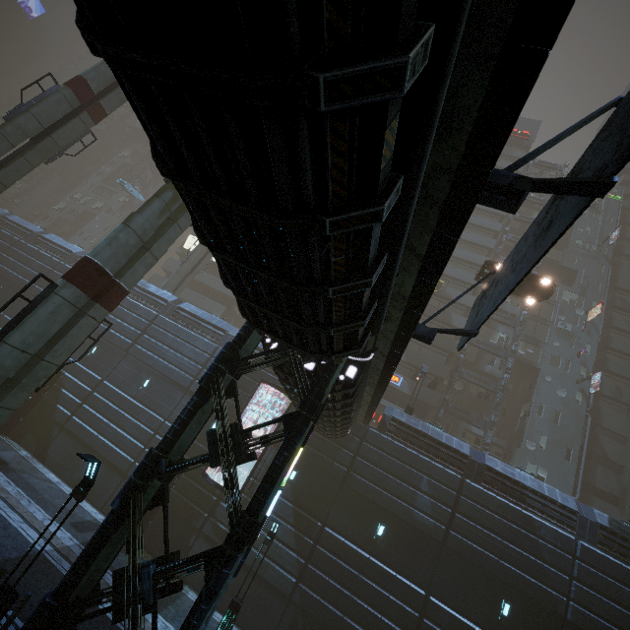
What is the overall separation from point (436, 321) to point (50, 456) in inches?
1348

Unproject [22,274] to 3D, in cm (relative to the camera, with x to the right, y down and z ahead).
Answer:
(-2596, -362, 2792)

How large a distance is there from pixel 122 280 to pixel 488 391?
3574 centimetres

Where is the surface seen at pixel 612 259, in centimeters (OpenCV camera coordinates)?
(3885, -726, 4109)

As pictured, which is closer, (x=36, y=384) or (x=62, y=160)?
(x=36, y=384)

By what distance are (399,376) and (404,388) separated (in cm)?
120

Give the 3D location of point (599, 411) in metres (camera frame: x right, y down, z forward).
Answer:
(29.37, 9.99, 32.47)

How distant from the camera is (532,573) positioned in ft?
52.6

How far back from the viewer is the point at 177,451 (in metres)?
7.99

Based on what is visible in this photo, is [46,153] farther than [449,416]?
No

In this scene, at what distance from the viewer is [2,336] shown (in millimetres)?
9859

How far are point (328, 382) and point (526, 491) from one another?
17809 millimetres

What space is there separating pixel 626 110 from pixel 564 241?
49851mm

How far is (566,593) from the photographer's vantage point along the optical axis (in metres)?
15.6

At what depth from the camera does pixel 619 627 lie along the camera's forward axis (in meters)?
15.0

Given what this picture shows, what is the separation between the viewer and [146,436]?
2055cm

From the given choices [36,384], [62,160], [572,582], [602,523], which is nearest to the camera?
[36,384]

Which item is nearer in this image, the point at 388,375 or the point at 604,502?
the point at 388,375

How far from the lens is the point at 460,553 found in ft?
54.5

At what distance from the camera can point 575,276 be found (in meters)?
39.3

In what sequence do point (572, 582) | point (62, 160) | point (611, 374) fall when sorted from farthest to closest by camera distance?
point (62, 160) → point (611, 374) → point (572, 582)

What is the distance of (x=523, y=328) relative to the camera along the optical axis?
35938 mm

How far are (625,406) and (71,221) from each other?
260ft
